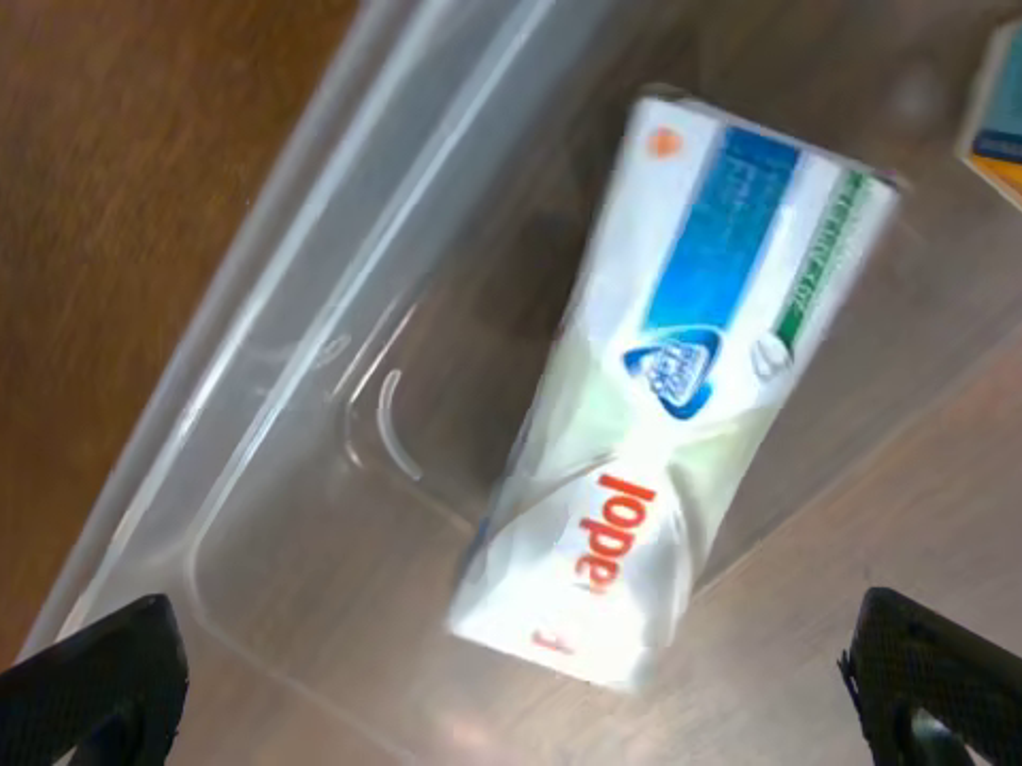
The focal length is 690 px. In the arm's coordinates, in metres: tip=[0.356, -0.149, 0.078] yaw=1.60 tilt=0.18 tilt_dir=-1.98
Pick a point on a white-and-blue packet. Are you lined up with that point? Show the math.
White-and-blue packet: pixel (661, 460)
Going straight down, the gripper lands at: (559, 467)
Gap right in the image ≈ 0.020 m
Gap up in the image ≈ 0.003 m
Image right, in the arm's axes = (cos(yaw), sin(yaw)) = (cos(1.60), sin(1.60)) = (-0.029, 1.000)
Image up, in the arm's axes = (-sin(yaw), cos(yaw)) = (-1.000, -0.029)
Move = gap right × image right + gap up × image up = 0.020 × (-0.029, 1.000) + 0.003 × (-1.000, -0.029) = (-0.004, 0.020) m
New position = tip + move = (0.356, -0.149) + (-0.004, 0.020) = (0.352, -0.129) m
Length of the move = √((-0.004)² + 0.020²) = 0.02040 m
Lined up (within 0.02 m)? 0.02040 ≥ 0.02, so no
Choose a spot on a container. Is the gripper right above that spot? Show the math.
Container: pixel (256, 373)
Going straight down, the gripper lands at: (559, 467)
Gap right in the image ≈ -0.087 m
Gap up in the image ≈ 0.000 m
Image right, in the arm's axes = (cos(yaw), sin(yaw)) = (cos(1.60), sin(1.60)) = (-0.029, 1.000)
Image up, in the arm's axes = (-sin(yaw), cos(yaw)) = (-1.000, -0.029)
Move = gap right × image right + gap up × image up = -0.087 × (-0.029, 1.000) + 0.000 × (-1.000, -0.029) = (0.003, -0.087) m
New position = tip + move = (0.356, -0.149) + (0.003, -0.087) = (0.359, -0.236) m
Length of the move = √(0.003² + (-0.087)²) = 0.087 m
Lined up (within 0.02 m)? 0.087 ≥ 0.02, so no
